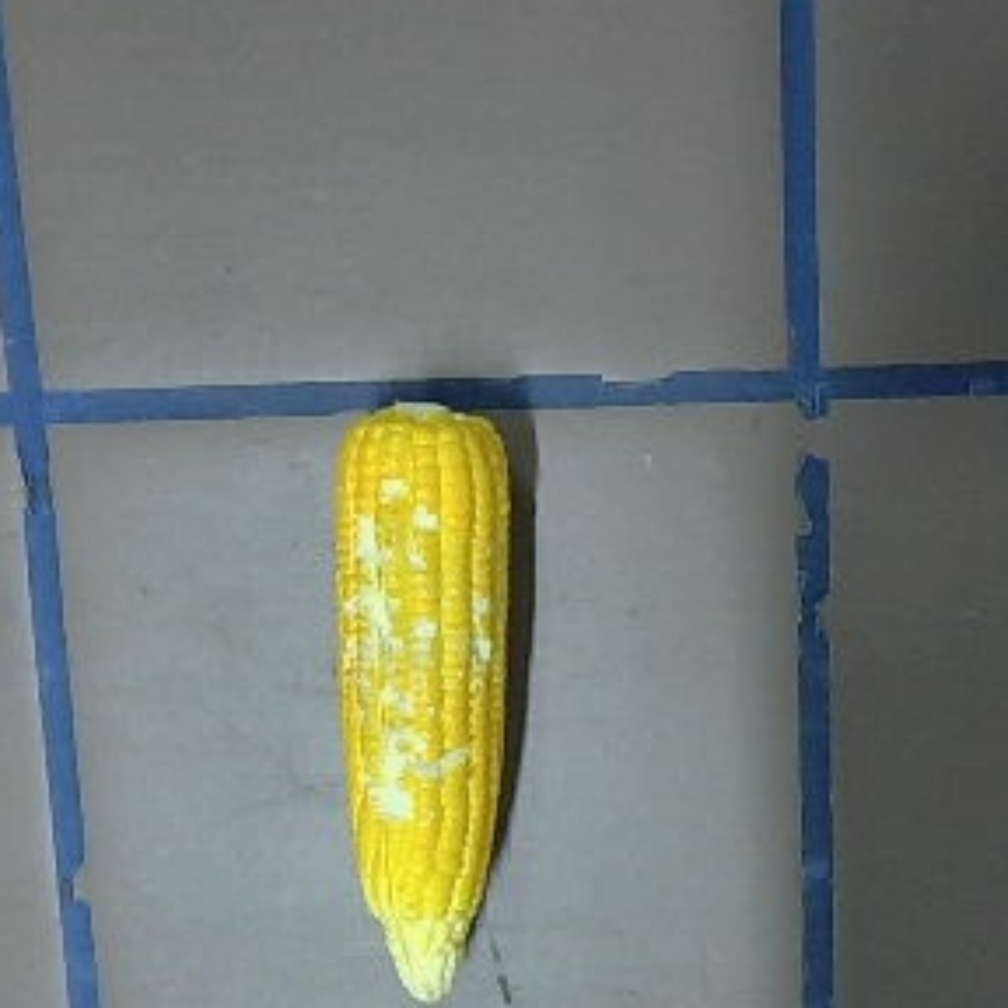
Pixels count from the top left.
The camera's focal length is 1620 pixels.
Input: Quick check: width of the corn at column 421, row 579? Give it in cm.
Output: I'd put it at 4.6 cm.
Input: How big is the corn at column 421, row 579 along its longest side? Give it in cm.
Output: Roughly 18.2 cm.
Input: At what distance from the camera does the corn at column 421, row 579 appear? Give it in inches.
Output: Approximately 17.8 in.
